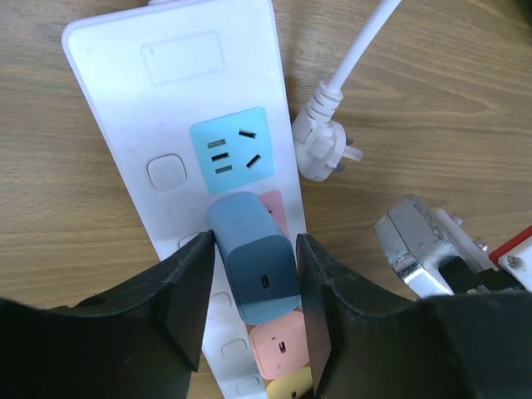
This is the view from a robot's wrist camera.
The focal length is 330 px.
Question: Which way should the camera pan to push the power strip further from the centre of the view, left or right?
Answer: right

Question: For a narrow frame that holds only half the photo, right or left, which half should go in so the power strip is excluded?
Answer: right

